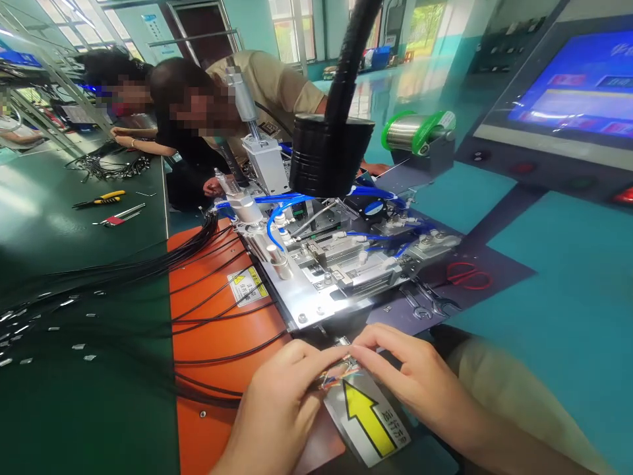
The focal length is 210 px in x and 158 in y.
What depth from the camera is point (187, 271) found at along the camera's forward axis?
373mm

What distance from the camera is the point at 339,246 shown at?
359mm

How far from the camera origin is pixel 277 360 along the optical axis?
0.18m

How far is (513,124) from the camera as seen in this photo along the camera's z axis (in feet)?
0.94

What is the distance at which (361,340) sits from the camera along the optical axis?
0.654ft

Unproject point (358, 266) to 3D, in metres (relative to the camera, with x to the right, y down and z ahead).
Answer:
(0.061, 0.057, 0.314)

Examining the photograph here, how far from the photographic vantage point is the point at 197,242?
0.42 m

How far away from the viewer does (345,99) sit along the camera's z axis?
0.10 meters

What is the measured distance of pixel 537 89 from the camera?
25.9 cm

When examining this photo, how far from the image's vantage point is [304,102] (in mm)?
625

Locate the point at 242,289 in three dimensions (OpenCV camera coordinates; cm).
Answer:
(-12.1, 11.3, 33.0)

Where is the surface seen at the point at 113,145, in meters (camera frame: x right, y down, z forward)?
(-1.314, -0.786, 1.244)
